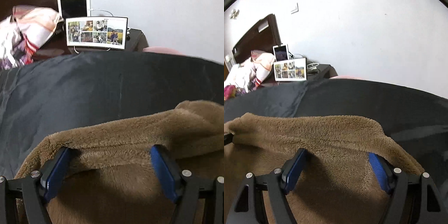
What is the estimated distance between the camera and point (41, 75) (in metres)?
0.194

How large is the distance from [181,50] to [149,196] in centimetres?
83.4

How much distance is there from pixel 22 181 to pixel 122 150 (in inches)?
3.14

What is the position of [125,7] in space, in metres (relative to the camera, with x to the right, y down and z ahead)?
(0.079, -0.593, 0.586)

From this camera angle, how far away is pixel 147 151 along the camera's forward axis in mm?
108

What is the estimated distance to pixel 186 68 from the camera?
194 millimetres

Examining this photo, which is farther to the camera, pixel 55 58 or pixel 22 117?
pixel 55 58

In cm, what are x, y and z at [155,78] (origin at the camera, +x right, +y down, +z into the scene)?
(6.3, -4.9, 18.2)

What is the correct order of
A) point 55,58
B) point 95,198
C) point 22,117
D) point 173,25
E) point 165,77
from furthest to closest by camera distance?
point 173,25 > point 55,58 > point 165,77 > point 22,117 > point 95,198

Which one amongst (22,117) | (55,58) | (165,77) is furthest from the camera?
(55,58)

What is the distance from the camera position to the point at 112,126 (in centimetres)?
10.9

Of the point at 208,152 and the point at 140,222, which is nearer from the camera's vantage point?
the point at 140,222

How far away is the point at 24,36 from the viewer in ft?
2.269

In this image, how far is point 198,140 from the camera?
0.106 m

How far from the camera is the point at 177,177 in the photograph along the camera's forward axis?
0.065 m

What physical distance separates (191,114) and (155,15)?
72.3 cm

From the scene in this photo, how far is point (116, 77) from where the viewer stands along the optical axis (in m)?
0.183

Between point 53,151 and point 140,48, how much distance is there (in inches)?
32.74

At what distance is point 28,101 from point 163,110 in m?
0.187

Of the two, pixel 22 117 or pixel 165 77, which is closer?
pixel 22 117

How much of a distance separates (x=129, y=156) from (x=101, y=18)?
0.562m

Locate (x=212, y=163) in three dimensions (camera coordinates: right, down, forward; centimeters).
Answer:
(10.4, 5.4, 10.1)

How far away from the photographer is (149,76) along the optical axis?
184mm
